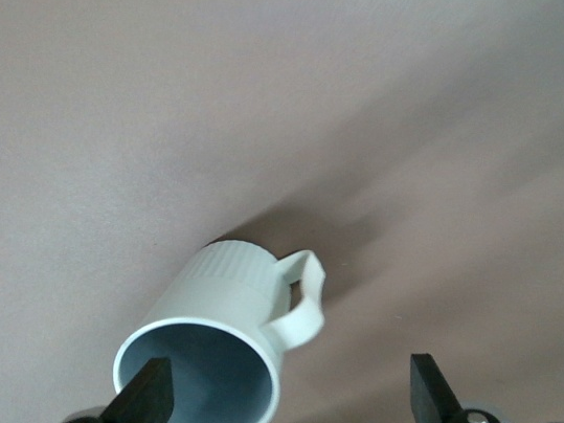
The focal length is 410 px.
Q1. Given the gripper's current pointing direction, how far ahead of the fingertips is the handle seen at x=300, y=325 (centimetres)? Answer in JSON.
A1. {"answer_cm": 3.9}

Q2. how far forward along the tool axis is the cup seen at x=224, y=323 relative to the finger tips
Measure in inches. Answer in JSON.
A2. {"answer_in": 0.7}

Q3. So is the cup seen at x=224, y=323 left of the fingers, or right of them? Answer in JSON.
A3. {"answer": "left"}

